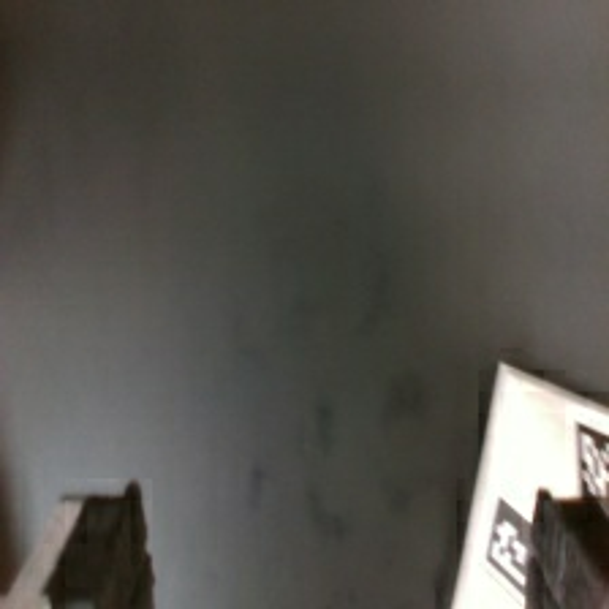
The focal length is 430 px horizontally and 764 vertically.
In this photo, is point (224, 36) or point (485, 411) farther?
point (485, 411)

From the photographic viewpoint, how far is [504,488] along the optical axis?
205 mm

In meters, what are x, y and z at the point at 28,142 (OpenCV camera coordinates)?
(-0.129, -0.041, 0.198)

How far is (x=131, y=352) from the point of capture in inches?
8.32

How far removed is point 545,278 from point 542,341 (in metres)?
0.017

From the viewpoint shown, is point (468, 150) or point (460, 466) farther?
point (460, 466)

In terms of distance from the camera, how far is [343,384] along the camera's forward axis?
212mm

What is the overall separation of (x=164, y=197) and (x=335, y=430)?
0.104 meters

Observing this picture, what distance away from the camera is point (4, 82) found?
19.5 cm

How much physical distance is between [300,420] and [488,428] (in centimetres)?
9.3

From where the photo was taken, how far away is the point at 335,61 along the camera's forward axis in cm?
19.3

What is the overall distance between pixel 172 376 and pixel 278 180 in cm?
7.6

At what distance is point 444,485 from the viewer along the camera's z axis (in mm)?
219

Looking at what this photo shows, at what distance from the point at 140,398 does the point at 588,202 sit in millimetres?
221

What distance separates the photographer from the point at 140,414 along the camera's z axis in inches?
8.49

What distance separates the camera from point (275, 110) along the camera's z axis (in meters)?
0.196

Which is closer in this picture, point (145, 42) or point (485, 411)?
point (145, 42)

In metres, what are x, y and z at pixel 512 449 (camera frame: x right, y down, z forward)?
(0.096, 0.040, 0.203)

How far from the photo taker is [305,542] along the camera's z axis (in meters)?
0.224

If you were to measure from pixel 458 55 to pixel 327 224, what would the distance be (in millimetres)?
71

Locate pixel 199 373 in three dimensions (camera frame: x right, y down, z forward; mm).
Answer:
(-54, 21, 213)
